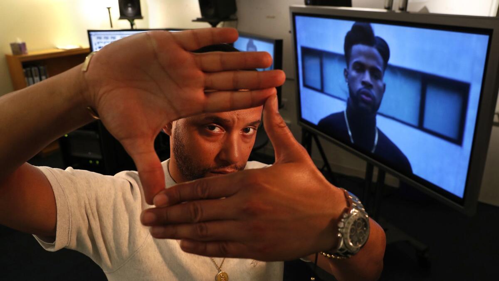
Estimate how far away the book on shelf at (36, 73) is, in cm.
380.9
